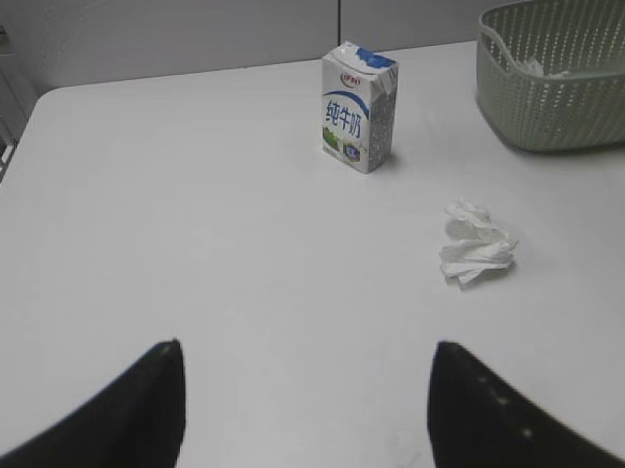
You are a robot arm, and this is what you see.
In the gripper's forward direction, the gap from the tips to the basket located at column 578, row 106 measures fifteen inches.
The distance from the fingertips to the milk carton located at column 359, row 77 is fifteen inches.
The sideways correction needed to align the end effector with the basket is ten inches right.
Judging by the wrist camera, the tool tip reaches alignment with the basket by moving up.
